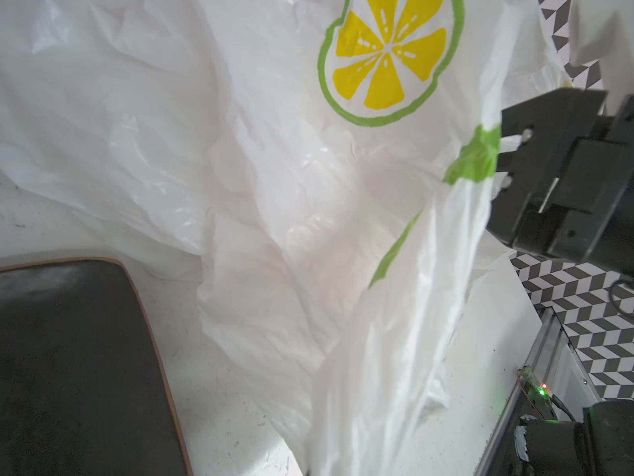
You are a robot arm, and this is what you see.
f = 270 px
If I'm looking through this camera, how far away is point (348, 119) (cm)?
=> about 10.8 centimeters
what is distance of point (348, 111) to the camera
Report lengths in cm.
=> about 10.8 centimeters
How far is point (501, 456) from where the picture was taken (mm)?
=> about 264 millimeters
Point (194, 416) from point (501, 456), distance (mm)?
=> about 320 millimeters
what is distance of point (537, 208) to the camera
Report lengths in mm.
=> about 120 millimeters
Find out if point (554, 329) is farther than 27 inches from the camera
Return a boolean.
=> false
